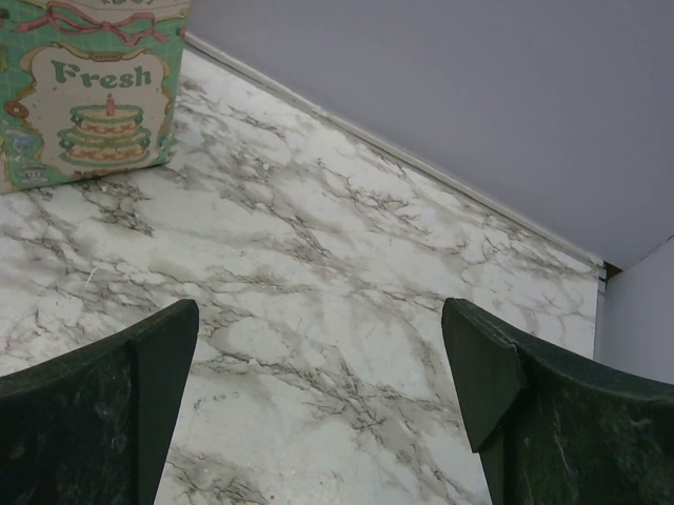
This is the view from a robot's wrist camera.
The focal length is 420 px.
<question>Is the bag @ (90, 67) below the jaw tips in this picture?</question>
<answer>No.</answer>
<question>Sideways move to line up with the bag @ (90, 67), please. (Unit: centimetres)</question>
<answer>Estimate: 21.3 cm left.</answer>
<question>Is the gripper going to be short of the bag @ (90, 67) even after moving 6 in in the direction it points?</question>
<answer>yes</answer>
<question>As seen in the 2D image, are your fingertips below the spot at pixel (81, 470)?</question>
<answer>No.</answer>
